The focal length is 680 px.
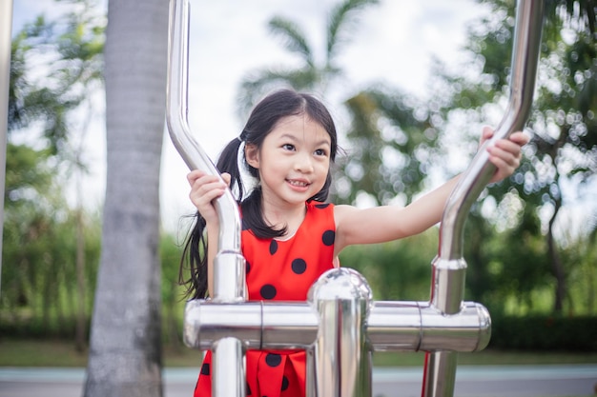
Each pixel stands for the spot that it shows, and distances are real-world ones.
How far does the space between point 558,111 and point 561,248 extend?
494cm

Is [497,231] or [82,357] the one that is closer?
[82,357]

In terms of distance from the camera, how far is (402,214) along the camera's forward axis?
1602mm

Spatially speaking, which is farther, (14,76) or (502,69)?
(502,69)

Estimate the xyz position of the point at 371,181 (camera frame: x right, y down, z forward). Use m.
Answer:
(1.76, -0.41, 16.42)

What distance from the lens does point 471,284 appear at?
17.5 m

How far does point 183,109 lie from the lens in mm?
1093

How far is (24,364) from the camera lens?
14.1 m

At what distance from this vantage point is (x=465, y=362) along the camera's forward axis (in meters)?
15.8

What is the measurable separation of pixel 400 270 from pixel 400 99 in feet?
14.3

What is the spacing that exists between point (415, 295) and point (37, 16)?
10.9m

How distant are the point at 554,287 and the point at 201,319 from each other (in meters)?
18.1

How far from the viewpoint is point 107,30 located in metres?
5.92

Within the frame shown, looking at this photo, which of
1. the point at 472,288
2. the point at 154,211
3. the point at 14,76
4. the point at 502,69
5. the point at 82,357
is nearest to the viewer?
the point at 154,211

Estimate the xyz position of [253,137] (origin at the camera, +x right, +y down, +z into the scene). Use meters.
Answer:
(-0.11, -0.15, 1.71)

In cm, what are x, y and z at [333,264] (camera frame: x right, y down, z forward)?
(9, 17, 179)

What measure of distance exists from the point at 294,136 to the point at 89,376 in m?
5.11

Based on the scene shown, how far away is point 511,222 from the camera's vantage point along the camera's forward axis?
16453 mm

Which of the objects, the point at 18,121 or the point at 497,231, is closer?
the point at 18,121

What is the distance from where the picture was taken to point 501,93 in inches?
575

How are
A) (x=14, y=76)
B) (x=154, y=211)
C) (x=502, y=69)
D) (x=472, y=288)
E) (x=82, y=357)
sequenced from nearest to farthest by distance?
(x=154, y=211)
(x=14, y=76)
(x=502, y=69)
(x=82, y=357)
(x=472, y=288)

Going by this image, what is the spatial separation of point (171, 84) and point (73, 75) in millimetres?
12751

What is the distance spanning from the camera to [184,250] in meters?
1.67
